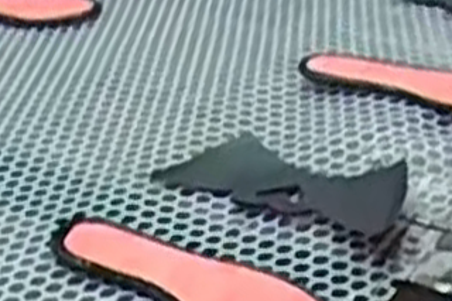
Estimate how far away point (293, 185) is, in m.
0.803
